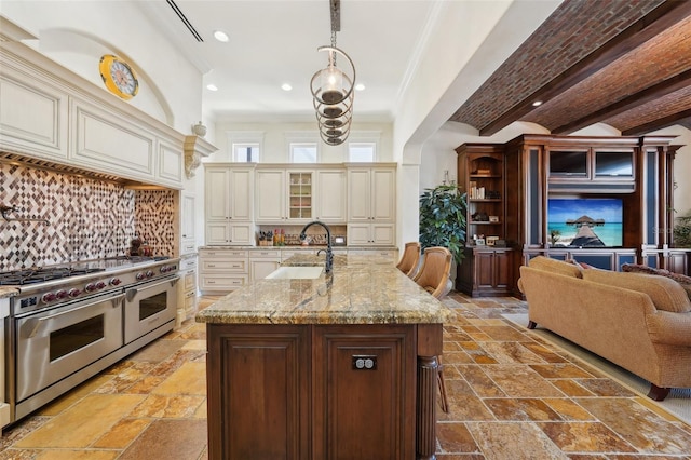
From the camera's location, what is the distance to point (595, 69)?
334 centimetres

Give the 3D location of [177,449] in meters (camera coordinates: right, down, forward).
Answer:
(-0.98, 1.28, 1.69)

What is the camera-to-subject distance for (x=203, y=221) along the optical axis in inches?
222

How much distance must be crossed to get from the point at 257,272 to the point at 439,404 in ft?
13.5

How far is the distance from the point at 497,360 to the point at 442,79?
2849 mm

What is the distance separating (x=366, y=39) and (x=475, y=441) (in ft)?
13.2

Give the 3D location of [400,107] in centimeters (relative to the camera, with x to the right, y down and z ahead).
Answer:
(97, -217, 512)

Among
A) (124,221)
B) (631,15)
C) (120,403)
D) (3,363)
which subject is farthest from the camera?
(124,221)

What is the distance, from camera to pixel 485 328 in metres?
3.73

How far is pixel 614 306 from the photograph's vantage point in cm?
248

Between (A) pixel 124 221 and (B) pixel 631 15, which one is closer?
(B) pixel 631 15

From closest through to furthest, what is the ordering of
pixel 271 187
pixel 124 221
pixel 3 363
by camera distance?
pixel 3 363 → pixel 124 221 → pixel 271 187

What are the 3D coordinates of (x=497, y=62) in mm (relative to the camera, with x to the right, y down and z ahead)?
(1207, -1336, 2297)

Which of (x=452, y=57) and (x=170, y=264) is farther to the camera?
(x=170, y=264)

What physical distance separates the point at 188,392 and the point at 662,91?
653cm

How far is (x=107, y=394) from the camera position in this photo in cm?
225

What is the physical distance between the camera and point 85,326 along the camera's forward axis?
7.66ft

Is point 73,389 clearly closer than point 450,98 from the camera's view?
Yes

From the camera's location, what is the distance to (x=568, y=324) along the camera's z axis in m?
3.12

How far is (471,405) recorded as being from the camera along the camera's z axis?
2.11 meters

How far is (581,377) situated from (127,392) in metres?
3.79

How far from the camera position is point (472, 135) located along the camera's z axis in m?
6.10

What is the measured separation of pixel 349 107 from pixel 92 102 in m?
2.20
